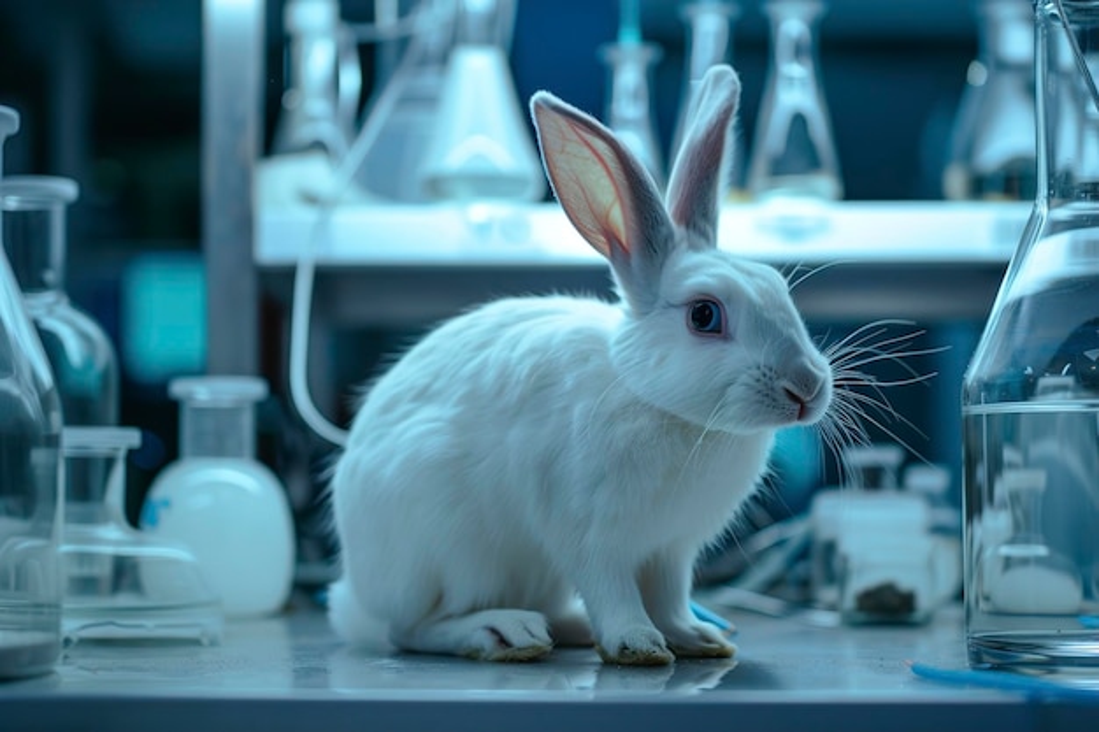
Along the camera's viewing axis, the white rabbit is 1035mm out.
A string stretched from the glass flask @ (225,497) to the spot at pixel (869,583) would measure 406mm.
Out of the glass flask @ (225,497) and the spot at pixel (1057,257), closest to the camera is the spot at pixel (1057,257).
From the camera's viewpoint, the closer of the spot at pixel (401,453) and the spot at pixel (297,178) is the spot at pixel (401,453).
